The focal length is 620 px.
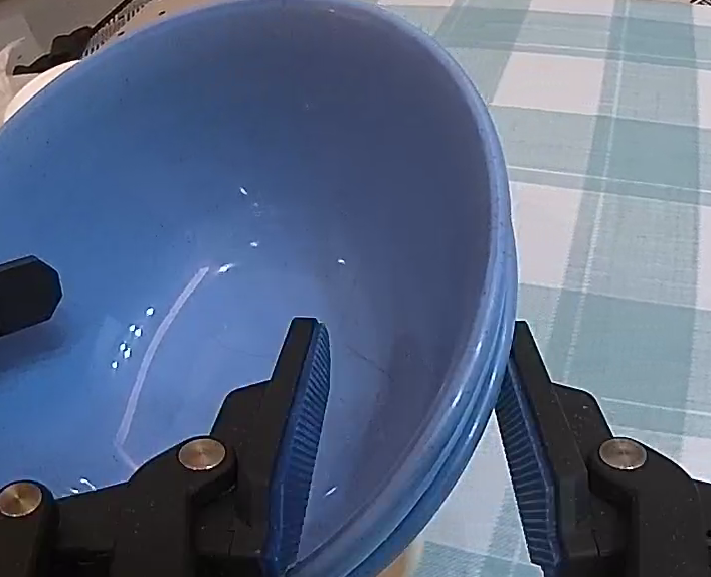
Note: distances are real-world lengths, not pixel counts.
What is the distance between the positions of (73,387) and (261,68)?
12.4 centimetres

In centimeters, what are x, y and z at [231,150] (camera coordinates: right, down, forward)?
(-4.3, -4.6, 20.5)

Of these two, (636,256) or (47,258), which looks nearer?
(47,258)

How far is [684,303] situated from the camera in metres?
0.328

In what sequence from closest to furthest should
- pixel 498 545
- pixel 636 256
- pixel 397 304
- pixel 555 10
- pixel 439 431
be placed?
pixel 439 431, pixel 397 304, pixel 498 545, pixel 636 256, pixel 555 10

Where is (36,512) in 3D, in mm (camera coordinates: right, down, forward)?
(-44, 33, 73)

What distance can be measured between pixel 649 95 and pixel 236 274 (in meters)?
0.394

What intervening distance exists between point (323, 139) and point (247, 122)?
30mm

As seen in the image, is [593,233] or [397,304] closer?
[397,304]

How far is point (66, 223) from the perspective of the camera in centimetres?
20.1

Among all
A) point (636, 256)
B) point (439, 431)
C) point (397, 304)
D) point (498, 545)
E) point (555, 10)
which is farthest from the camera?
point (555, 10)

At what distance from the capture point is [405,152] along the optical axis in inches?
6.48

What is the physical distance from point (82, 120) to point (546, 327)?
0.875 feet

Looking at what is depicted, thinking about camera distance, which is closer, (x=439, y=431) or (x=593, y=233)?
(x=439, y=431)

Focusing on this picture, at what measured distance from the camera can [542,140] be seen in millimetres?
443

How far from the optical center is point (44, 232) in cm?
19.6

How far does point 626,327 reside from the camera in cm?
33.0

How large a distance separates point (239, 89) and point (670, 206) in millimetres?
307

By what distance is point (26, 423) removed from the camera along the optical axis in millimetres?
175

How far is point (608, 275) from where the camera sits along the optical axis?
1.163ft

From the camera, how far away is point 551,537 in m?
0.075

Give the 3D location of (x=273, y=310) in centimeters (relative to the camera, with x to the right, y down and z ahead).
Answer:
(-2.7, 0.7, 19.9)

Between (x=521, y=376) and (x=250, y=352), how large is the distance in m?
0.108
